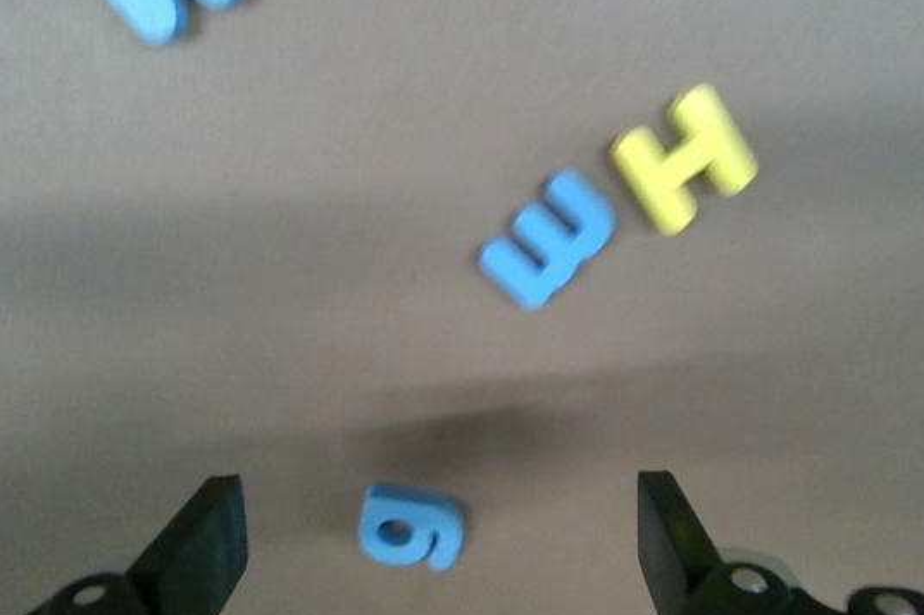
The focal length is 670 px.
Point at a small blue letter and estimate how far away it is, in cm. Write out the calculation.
Pixel: (407, 526)
Edge pixels: (361, 520), (462, 536)
Size in the image = sqrt((462 - 361)^2 + (536 - 520)^2) = 102 px
Real size: about 3.2 cm
Distance from the camera = focal length * real size / size in the image = 670 * 3.2 / 102 = 21.0 cm
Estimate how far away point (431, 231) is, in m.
0.20
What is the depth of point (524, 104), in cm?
19.2
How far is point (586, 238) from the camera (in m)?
0.19
